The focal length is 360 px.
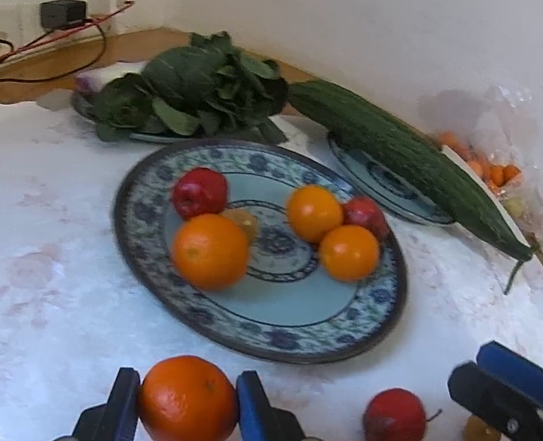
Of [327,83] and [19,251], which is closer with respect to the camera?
[19,251]

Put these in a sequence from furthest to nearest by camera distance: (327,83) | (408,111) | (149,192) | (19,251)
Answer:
(408,111) > (327,83) > (149,192) > (19,251)

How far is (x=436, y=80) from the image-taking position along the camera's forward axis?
1.654ft

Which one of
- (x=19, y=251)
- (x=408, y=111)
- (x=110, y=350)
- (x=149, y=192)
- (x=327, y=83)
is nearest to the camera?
(x=110, y=350)

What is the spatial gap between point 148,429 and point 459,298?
0.784ft

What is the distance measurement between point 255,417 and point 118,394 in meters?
0.04

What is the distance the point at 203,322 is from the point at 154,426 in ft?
0.19

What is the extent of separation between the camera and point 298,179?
0.867 ft

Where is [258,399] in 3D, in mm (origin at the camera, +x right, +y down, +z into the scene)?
(-2, 52, 95)

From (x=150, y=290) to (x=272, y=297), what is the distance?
0.07 m

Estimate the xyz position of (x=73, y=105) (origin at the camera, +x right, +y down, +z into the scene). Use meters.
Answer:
(-0.157, -0.105, 0.253)

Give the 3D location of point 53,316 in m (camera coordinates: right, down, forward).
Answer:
(-0.098, 0.041, 0.132)

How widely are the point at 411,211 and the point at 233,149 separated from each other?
16.6cm

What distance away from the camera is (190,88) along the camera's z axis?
0.817ft

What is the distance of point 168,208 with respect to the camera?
200mm

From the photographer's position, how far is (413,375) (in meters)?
0.17

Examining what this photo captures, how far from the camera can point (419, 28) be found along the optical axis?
474 mm

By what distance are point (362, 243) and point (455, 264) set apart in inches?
5.54

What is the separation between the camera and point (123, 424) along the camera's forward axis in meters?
0.08

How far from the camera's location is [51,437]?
9.4 cm

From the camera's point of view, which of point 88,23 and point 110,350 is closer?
point 110,350

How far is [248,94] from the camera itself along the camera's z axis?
0.901 feet

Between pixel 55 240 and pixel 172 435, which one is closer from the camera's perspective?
pixel 172 435
